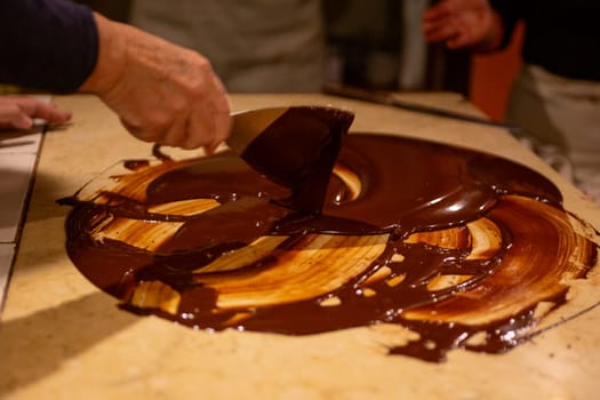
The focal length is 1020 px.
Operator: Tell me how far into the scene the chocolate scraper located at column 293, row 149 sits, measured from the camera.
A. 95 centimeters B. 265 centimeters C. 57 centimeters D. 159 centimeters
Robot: A
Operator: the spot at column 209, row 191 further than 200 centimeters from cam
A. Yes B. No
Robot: B
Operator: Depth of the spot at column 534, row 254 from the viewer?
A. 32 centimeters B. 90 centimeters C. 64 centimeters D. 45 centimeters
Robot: B
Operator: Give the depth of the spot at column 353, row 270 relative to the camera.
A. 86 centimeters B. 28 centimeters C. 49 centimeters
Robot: A
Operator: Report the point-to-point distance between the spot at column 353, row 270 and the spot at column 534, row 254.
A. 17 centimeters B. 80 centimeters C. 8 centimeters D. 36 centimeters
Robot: A
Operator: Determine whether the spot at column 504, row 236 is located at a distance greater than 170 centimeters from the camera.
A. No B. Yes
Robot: A
